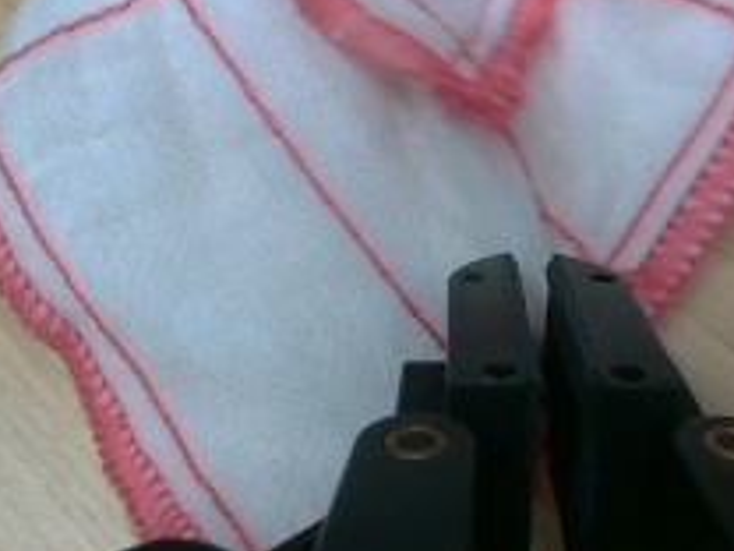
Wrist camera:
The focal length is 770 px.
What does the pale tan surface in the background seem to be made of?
Light-coloured wood
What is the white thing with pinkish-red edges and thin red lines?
It is a piece of cloth with stitched edges.
How far away from the viewer does the spot at <636, 273> sit? In inches, please.
4.0 inches
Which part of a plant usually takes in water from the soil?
The roots usually take in water from the soil.
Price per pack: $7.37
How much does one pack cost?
One pack costs $7.37.
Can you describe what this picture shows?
A black two-fingered gripper is held over a crumpled white cloth with pinkish-red stitched edges, lying on a light wood-like surface.
